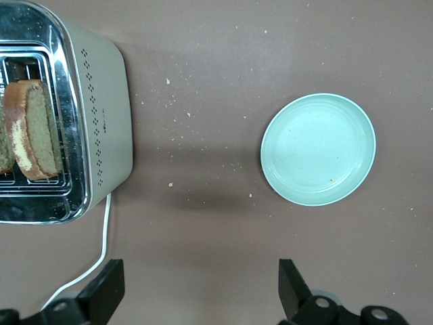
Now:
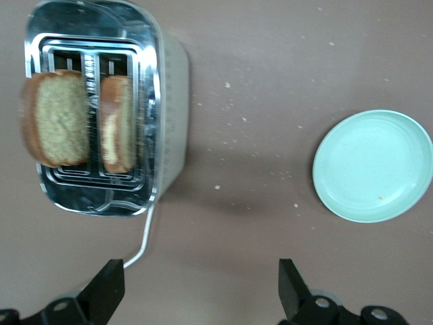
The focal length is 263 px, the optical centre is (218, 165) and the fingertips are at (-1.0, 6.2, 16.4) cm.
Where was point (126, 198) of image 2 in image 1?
[58, 203]
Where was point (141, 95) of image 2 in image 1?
[56, 98]
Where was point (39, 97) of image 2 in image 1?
out of view
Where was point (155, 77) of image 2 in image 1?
[69, 78]
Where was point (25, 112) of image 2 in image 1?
out of view
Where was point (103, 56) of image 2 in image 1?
[15, 61]
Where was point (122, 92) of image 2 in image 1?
[29, 96]
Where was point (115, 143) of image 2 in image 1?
[26, 148]
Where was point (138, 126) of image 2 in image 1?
[59, 130]
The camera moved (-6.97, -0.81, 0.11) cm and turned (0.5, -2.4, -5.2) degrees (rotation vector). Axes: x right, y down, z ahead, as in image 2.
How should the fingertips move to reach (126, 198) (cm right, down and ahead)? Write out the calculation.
Same point in image 1: (58, 203)
Lens distortion: small
Corrected for the turn = (58, 203) rotated by (-0.5, 2.4, 5.2) degrees = (70, 191)
Shift in x = 70 − 126 = -56 px
Pixels from centre = 70 − 218 = -148 px
Depth = (focal length × move right − pixels from centre × move ahead) / shift = (263 × (-6.97) − (-148) × 0.11) / (-56) = (-1833.11 − (-16.28)) / (-56) = -1816.83 / (-56) = 32.4 cm
Right of the camera = (x − centre x) × depth / focal length = (126 − 218) × 32.4 / 263 = -11.3 cm
Down from the camera = (y − centre y) × depth / focal length = (198 − 165) × 32.4 / 263 = 4.1 cm
Offset = (right, down, depth) − fingertips = (-11.3, 4.1, 32.4) − (-1.0, 6.2, 16.4) = (-10.3, -2.1, 16.0) cm
Between the fingers? no
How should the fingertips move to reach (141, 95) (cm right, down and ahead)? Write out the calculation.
Same point in image 1: (56, 98)
Lens distortion: small
Corrected for the turn = (56, 98) rotated by (-0.5, 2.4, 5.2) degrees = (78, 88)
Shift in x = 78 − 141 = -63 px
Pixels from centre = 78 − 218 = -140 px
Depth = (focal length × move right − pixels from centre × move ahead) / shift = (263 × (-6.97) − (-140) × 0.11) / (-63) = (-1833.11 − (-15.4)) / (-63) = -1817.71 / (-63) = 28.9 cm
Right of the camera = (x − centre x) × depth / focal length = (141 − 218) × 28.9 / 263 = -8.5 cm
Down from the camera = (y − centre y) × depth / focal length = (95 − 165) × 28.9 / 263 = -7.7 cm
Offset = (right, down, depth) − fingertips = (-8.5, -7.7, 28.9) − (-1.0, 6.2, 16.4) = (-7.5, -13.9, 12.5) cm
Between the fingers? no
